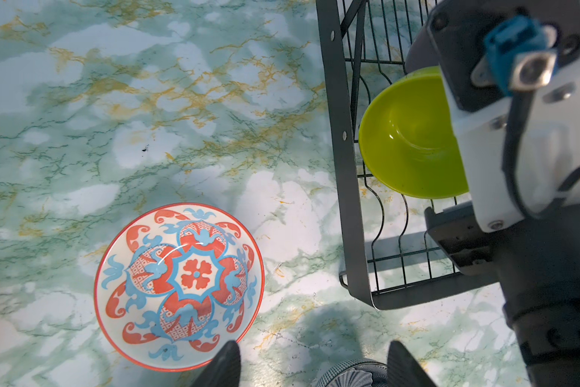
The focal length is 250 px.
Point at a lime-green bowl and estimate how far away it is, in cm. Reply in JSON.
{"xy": [408, 143], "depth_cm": 24.3}
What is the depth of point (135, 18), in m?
0.253
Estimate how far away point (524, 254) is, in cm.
10.8
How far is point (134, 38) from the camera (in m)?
0.252
